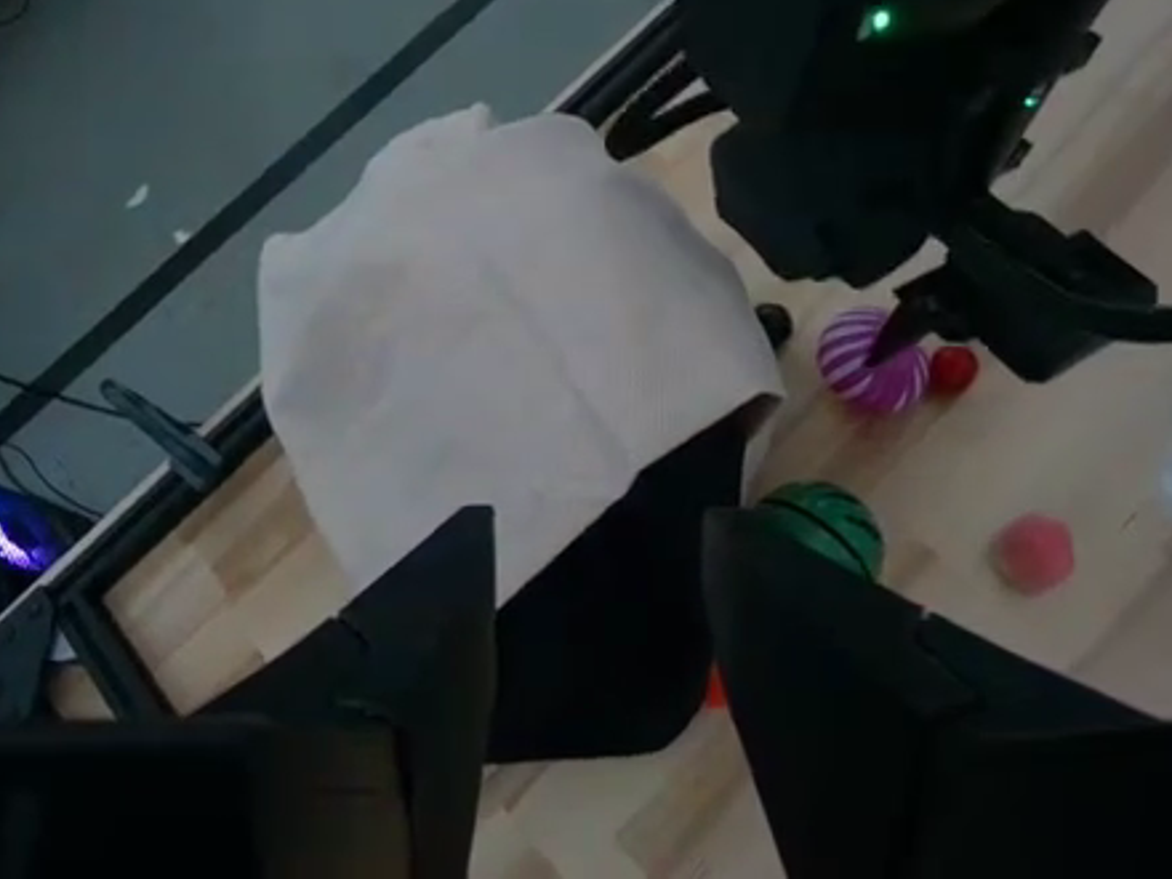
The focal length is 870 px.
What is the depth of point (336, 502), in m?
0.325
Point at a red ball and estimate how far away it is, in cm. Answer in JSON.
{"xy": [1037, 547], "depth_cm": 38.4}
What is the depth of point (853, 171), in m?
0.263
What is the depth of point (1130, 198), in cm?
46.2
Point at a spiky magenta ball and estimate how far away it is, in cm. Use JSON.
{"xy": [882, 387], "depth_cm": 41.7}
